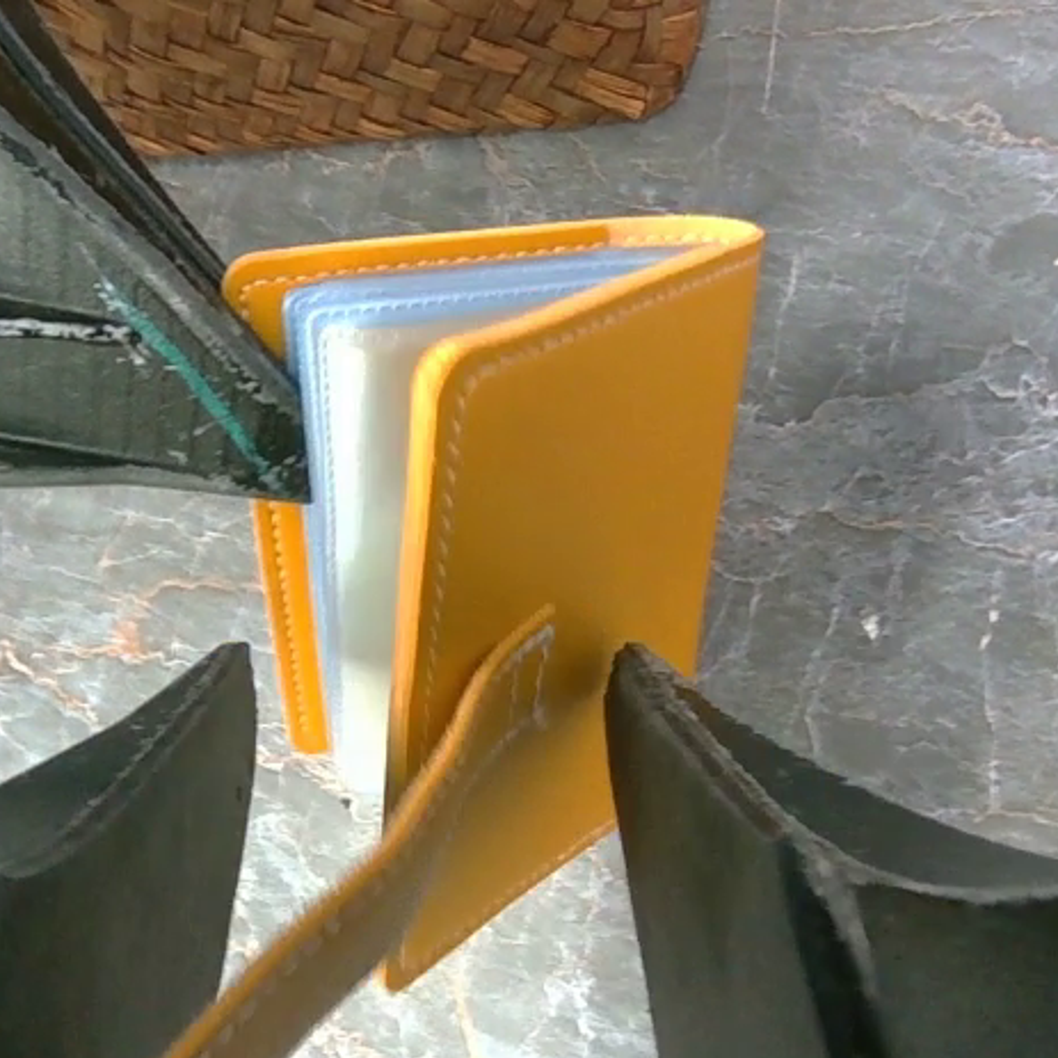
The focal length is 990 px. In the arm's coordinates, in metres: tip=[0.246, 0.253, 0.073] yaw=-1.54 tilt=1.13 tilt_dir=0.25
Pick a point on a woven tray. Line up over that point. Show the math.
Woven tray: pixel (220, 74)
Going straight down, the gripper lands at: (565, 687)
Gap right in the image ≈ -0.066 m
Gap up in the image ≈ 0.140 m
Image right, in the arm's axes = (cos(yaw), sin(yaw)) = (cos(-1.54), sin(-1.54)) = (0.031, -1.000)
Image up, in the arm's axes = (-sin(yaw), cos(yaw)) = (1.000, 0.031)
Move = gap right · image right + gap up · image up = -0.066 · (0.031, -1.000) + 0.140 · (1.000, 0.031) = (0.138, 0.070) m
Goal = tip + move = (0.246, 0.253) + (0.138, 0.070) = (0.384, 0.323) m
Length of the move = √(0.138² + 0.070²) = 0.155 m
Lined up already (within 0.02 m)? 0.155 ≥ 0.02, so no
